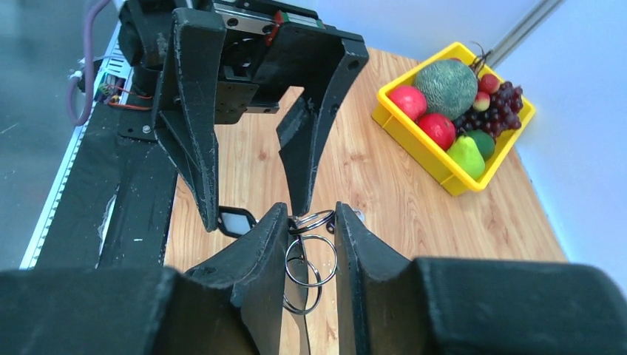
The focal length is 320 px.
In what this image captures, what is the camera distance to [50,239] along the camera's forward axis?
336 mm

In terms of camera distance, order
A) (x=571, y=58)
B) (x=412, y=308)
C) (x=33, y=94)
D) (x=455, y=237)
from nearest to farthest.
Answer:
(x=412, y=308), (x=33, y=94), (x=455, y=237), (x=571, y=58)

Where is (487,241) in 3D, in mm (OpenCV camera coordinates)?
(313, 116, 556)

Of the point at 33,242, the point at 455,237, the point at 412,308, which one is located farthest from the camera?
the point at 455,237

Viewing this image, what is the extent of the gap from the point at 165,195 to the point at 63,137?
0.480 ft

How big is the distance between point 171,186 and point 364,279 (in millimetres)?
398

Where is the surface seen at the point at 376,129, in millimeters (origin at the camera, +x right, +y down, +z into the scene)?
(127, -87, 605)

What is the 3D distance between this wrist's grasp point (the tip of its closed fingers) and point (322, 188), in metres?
0.35

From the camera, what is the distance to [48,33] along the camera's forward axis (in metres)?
0.46

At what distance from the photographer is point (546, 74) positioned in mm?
717

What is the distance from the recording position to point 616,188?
0.57m

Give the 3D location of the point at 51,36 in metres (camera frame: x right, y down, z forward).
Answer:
(-0.382, -0.205, 0.463)

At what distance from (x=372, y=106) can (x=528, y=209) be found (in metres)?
0.38

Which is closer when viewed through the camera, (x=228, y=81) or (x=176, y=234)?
(x=228, y=81)

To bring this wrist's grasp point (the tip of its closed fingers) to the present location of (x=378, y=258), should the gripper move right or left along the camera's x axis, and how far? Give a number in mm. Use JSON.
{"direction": "right", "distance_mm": 24}

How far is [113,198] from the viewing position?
379 mm

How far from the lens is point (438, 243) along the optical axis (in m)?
0.52

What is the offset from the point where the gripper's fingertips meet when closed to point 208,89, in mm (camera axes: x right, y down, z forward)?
(-46, -62, 14)

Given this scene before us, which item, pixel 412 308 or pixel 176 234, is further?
pixel 176 234

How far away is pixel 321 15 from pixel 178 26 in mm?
655

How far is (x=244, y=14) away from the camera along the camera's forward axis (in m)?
0.16

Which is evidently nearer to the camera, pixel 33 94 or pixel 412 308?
pixel 412 308

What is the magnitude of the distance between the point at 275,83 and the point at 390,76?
56.2 centimetres

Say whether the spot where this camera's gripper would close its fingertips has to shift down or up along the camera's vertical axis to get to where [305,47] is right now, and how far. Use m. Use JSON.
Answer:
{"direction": "up", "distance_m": 0.094}

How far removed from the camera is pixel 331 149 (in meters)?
0.54

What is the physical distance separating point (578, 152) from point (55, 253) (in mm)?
875

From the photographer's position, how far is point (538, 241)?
0.60 m
